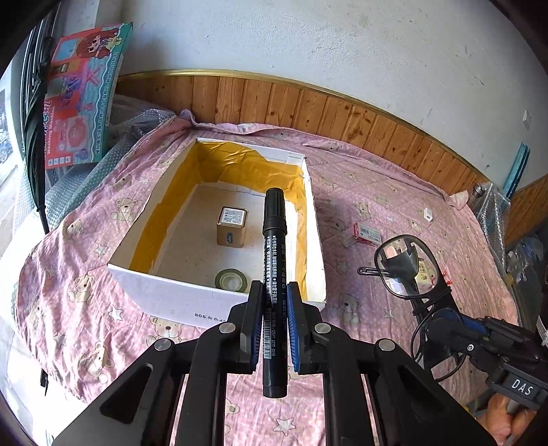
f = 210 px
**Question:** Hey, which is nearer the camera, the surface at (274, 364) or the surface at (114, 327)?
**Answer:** The surface at (274, 364)

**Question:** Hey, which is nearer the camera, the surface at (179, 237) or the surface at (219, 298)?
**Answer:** The surface at (219, 298)

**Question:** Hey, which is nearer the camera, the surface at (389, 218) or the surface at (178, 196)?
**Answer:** The surface at (178, 196)

